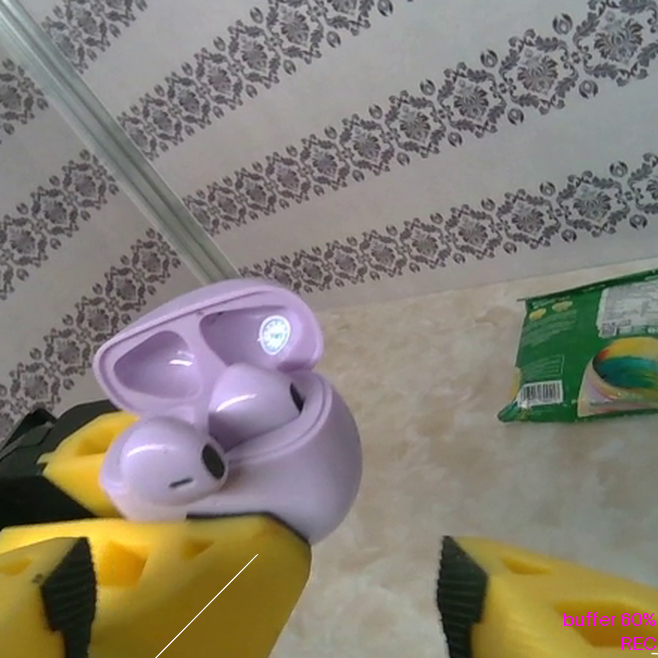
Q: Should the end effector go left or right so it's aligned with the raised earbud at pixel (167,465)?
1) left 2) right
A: 1
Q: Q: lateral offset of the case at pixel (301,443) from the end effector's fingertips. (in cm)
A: Right by 0.6 cm
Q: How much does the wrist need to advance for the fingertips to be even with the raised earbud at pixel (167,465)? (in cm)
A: 1.4 cm
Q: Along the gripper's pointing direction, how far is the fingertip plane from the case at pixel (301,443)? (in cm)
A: 1.3 cm
